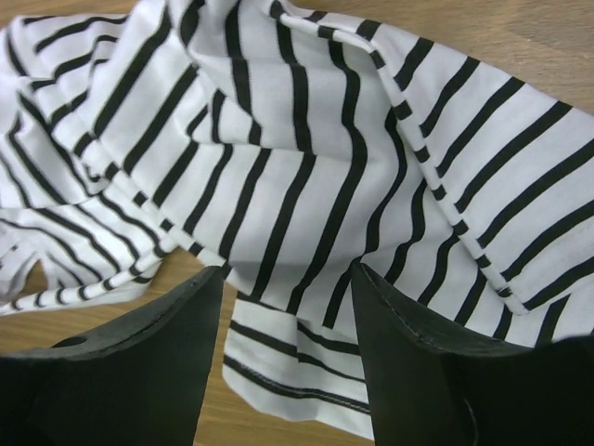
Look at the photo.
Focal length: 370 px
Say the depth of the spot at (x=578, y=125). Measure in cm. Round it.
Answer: 13 cm
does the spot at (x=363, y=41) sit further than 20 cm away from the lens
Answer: No
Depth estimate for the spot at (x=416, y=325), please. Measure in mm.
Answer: 84 mm
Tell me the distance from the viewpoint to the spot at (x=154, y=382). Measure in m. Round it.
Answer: 0.08 m
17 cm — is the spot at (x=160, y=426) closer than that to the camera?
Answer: Yes
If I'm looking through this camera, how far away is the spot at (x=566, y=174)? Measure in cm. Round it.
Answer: 13 cm
